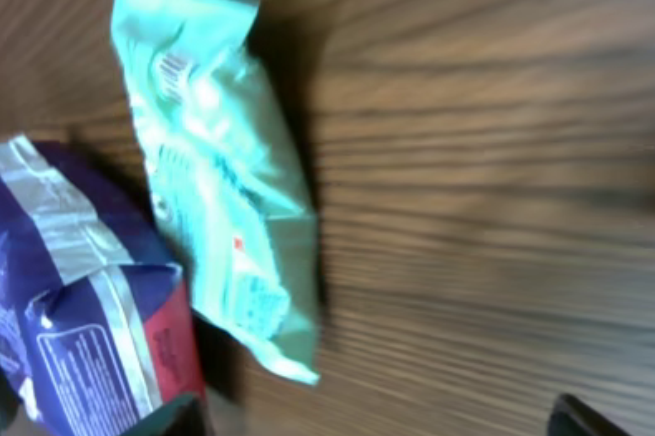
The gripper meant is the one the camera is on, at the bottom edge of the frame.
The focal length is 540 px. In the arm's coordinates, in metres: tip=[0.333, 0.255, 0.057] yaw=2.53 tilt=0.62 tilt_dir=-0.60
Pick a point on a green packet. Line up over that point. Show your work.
Green packet: at (229, 189)
Going straight down, the gripper lands at: (517, 273)
Gap right in the image ≈ -0.082 m
Gap up in the image ≈ 0.013 m
Image right, in the arm's axes = (cos(yaw), sin(yaw)) = (cos(2.53), sin(2.53)) = (-0.819, 0.574)
Image up, in the arm's axes = (-sin(yaw), cos(yaw)) = (-0.574, -0.819)
Move = gap right · image right + gap up · image up = -0.082 · (-0.819, 0.574) + 0.013 · (-0.574, -0.819) = (0.060, -0.058) m
Target = tip + move = (0.333, 0.255) + (0.060, -0.058) = (0.393, 0.197) m
Distance to move = √(0.060² + (-0.058)²) = 0.083 m
Lined up to begin with (within 0.02 m)? 0.083 ≥ 0.02, so no
